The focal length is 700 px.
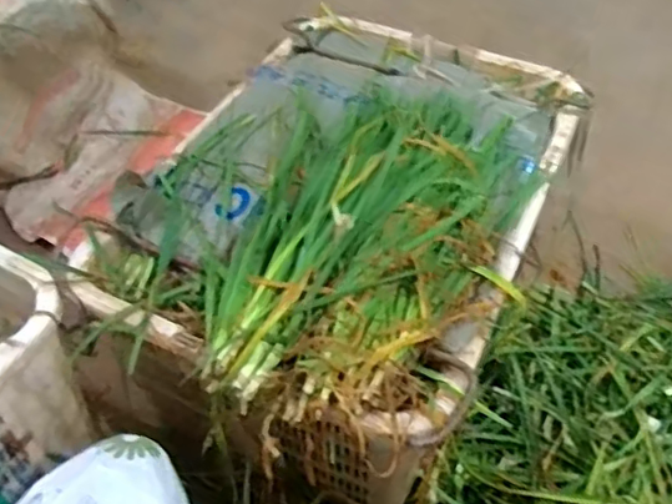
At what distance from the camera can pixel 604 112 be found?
1.72 meters

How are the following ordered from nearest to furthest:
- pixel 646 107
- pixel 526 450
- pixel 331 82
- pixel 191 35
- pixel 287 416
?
pixel 287 416
pixel 526 450
pixel 331 82
pixel 646 107
pixel 191 35

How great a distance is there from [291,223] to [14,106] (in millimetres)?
929

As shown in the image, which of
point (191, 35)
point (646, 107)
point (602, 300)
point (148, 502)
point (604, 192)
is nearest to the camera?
point (148, 502)

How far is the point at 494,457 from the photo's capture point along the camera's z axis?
0.95 meters

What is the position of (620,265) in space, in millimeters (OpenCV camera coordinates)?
(533, 25, 1323)

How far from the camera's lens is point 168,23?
214.5 cm

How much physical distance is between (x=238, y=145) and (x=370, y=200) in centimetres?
23.3

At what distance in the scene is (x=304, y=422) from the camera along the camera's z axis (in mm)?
675

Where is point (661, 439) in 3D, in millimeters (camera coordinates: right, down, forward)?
(416, 240, 902)

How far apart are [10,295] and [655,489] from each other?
2.851 ft

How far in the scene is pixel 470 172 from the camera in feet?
2.89

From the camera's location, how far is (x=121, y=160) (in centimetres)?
158.8

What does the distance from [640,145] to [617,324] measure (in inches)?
26.99

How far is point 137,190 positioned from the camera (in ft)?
2.90

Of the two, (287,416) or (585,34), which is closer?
(287,416)

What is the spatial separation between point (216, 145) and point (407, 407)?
0.47 m

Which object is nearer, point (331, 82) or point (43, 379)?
point (43, 379)

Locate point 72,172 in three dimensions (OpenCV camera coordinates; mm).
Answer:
(-559, -168, 1495)

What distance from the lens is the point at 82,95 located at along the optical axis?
1.60 meters

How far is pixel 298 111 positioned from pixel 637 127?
107.2 cm

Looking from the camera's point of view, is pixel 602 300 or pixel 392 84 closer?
pixel 392 84

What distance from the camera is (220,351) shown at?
0.71m
